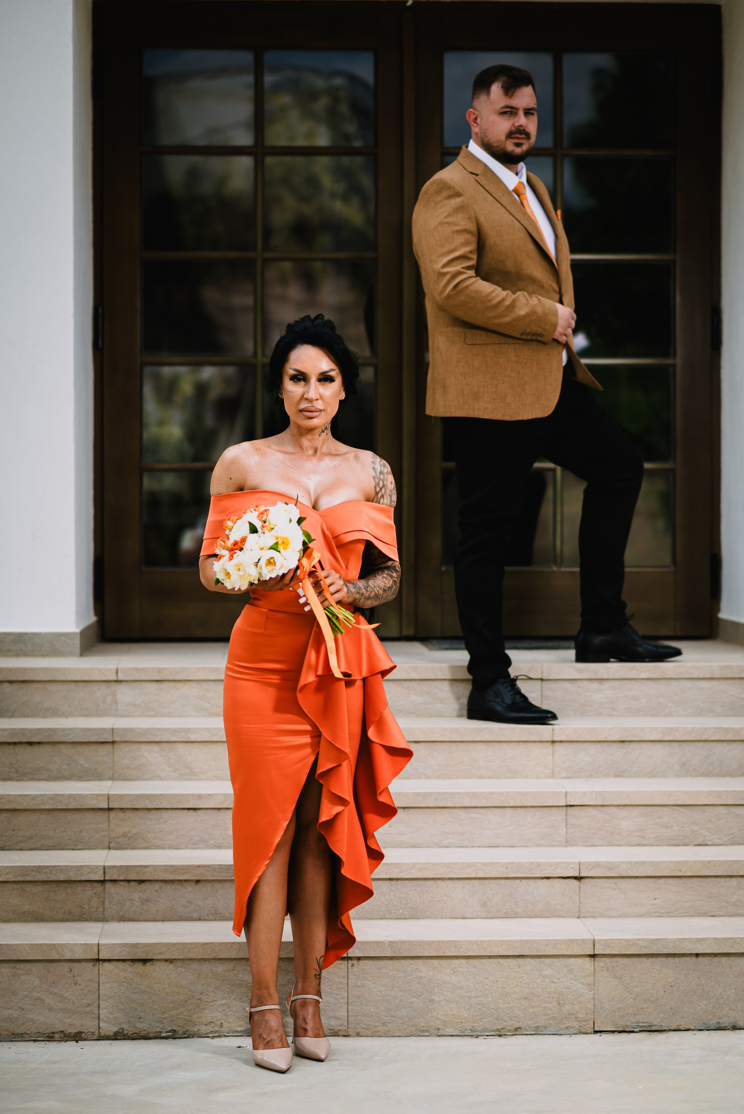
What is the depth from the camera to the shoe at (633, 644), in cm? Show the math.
Edge pixels: (575, 650), (681, 650)
Actual size across the line of sight ≈ 30.8 cm
Size in the image = 681 - 575 = 106 px
Focal length ≈ 2630 px
Depth = focal length × actual size / size in the image = 2630 × 30.8 / 106 = 764.2 cm
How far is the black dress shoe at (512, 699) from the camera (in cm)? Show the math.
Edge pixels: (467, 708), (557, 715)
Actual size across the line of sight ≈ 25.2 cm
Size in the image = √((557 - 467)² + (715 - 708)²) = 90 px
Depth = focal length × actual size / size in the image = 2630 × 25.2 / 90 = 736.4 cm
